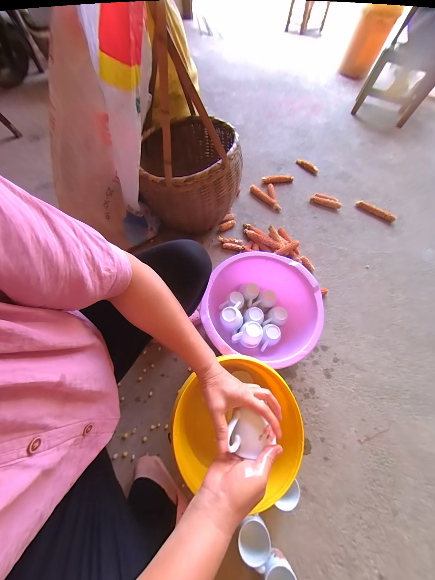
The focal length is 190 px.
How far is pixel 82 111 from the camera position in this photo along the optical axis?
15.73 inches

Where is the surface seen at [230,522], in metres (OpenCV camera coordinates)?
(0.015, 0.275, 0.225)

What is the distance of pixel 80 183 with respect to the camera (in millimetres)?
548

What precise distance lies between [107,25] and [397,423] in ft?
3.878

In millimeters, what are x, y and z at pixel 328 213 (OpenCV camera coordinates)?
(572, -392, 974)

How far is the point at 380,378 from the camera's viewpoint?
26.21 inches

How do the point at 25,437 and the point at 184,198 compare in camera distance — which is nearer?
the point at 25,437

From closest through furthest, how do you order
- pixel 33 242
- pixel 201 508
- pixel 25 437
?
pixel 33 242 → pixel 25 437 → pixel 201 508

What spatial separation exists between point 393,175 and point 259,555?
5.703 feet

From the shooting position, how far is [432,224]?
989 millimetres

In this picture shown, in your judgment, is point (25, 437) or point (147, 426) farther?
point (147, 426)

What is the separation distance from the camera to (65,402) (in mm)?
224

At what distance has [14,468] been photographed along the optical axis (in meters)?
0.172

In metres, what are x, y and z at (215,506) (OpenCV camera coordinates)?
(-0.002, 0.265, 0.233)

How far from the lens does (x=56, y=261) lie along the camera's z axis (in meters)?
0.172

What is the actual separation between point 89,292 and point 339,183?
4.453 feet

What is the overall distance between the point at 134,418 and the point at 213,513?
46.1 centimetres

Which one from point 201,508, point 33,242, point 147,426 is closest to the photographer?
point 33,242

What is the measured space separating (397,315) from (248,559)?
0.901 metres

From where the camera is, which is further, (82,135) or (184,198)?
(184,198)

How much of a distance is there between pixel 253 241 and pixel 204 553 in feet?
2.788

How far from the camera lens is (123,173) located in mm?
565

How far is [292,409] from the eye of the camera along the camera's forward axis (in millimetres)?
402
